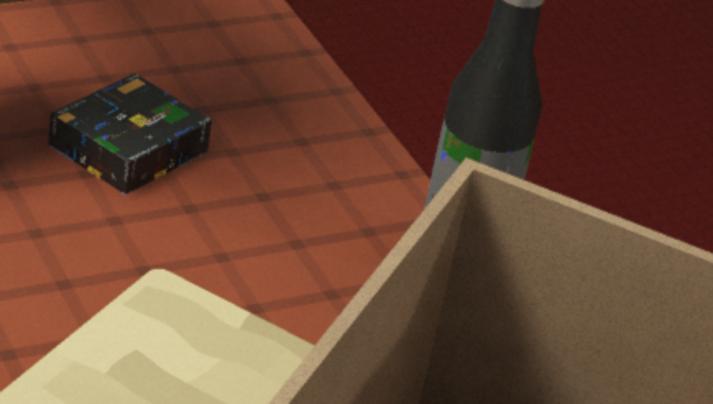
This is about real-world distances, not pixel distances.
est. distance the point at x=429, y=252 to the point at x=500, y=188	6cm
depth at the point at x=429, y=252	105cm
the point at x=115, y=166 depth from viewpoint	137cm
